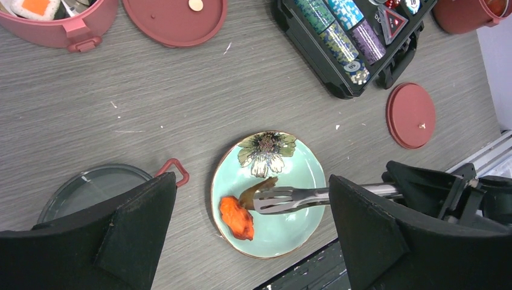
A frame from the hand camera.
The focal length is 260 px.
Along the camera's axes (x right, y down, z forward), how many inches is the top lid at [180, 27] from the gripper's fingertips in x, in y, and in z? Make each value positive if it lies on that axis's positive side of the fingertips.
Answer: (-4.2, -7.5, 8.9)
